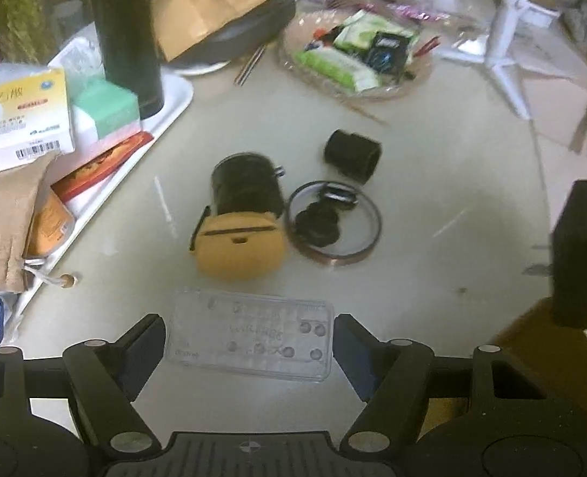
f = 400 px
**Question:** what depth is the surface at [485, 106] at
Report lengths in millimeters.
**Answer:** roughly 519 mm

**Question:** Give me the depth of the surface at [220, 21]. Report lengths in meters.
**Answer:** roughly 0.423 m

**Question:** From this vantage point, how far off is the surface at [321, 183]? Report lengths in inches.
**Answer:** roughly 15.0 in

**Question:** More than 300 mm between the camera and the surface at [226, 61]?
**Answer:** yes

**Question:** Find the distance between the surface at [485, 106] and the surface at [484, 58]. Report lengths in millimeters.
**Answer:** roughly 113 mm

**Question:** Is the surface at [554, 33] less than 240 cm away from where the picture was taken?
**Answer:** yes

